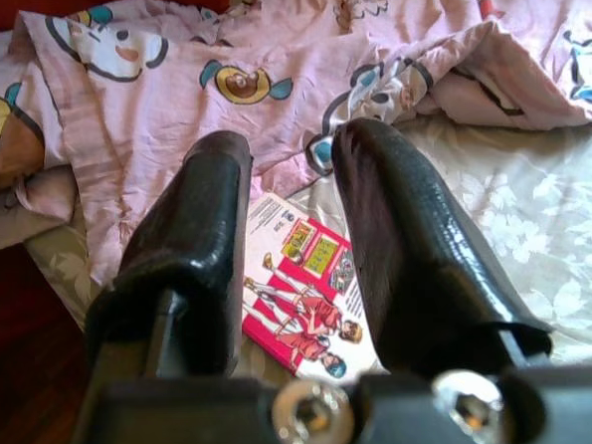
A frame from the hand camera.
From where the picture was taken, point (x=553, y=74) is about 24.3 inches away.
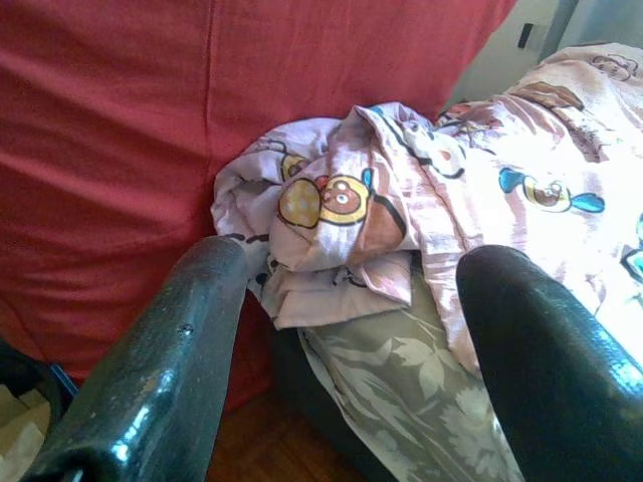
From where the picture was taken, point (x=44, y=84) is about 13.5 inches away.
